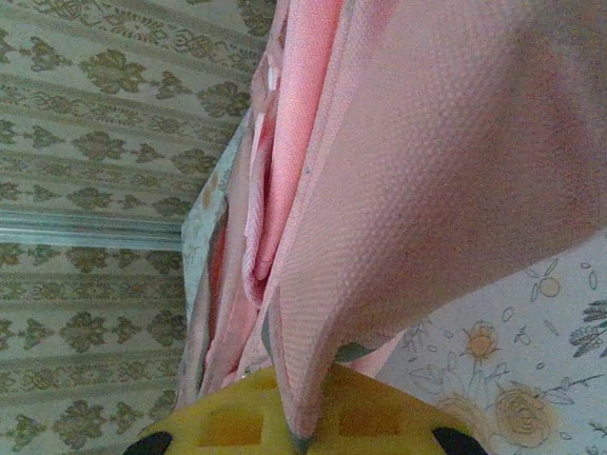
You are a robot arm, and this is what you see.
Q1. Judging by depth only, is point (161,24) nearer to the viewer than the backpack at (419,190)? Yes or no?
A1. no

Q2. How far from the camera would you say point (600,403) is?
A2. about 17.2 cm

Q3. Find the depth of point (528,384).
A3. about 19.7 cm

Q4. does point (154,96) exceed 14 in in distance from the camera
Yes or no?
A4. yes

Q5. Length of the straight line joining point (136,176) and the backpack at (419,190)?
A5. about 66.6 cm

